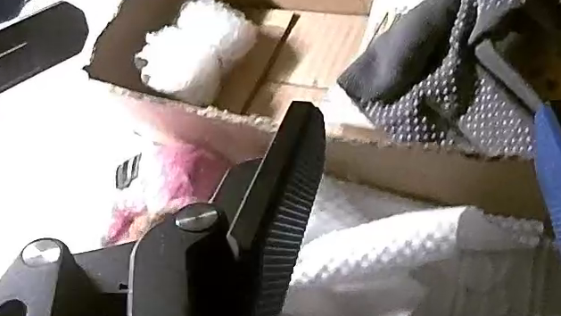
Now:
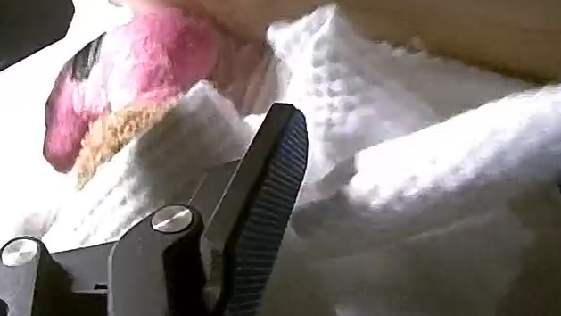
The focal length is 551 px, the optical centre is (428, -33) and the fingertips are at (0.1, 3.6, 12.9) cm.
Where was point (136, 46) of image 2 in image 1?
[165, 169]
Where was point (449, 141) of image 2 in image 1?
[373, 234]
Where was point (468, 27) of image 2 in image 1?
[380, 171]
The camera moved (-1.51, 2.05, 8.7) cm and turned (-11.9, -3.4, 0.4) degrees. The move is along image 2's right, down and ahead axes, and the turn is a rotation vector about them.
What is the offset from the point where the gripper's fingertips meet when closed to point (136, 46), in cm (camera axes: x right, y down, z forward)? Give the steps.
Match in image 1: (165, 169)
Lens distortion: too large to triangulate
Depth by eye ~ 15.4 cm
Right of the camera ~ -9.1 cm
Down from the camera ~ 2.5 cm
Offset = (right, down, depth) - fingertips = (-9.1, 2.5, 15.4) - (0.1, 3.6, 12.9) = (-9.2, -1.1, 2.5) cm
If I closed now, would that point be between the fingertips? no
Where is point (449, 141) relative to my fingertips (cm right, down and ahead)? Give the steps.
Match in image 1: (373, 234)
Lens distortion: too large to triangulate
Depth by eye ~ 10.6 cm
Right of the camera ~ 0.4 cm
Down from the camera ~ 3.5 cm
Offset = (right, down, depth) - fingertips = (0.4, 3.5, 10.6) - (0.1, 3.6, 12.9) = (0.3, -0.1, -2.3) cm
If I closed now, would that point be between the fingertips? yes
